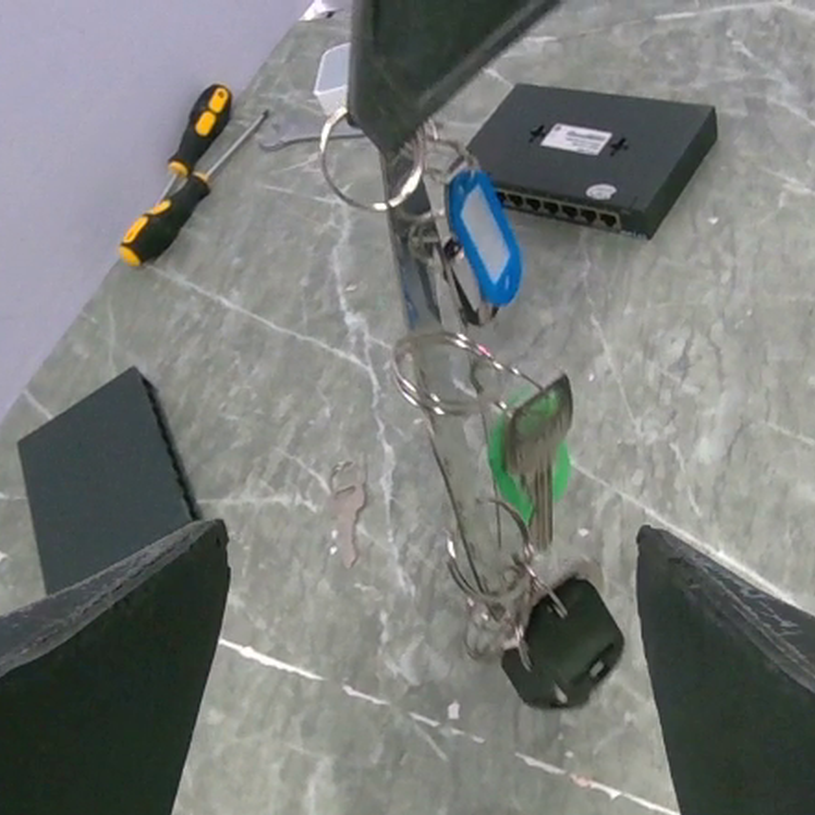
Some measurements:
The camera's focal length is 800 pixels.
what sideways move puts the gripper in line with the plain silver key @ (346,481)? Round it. left: 7 centimeters
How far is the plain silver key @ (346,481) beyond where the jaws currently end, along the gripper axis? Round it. 21 centimeters
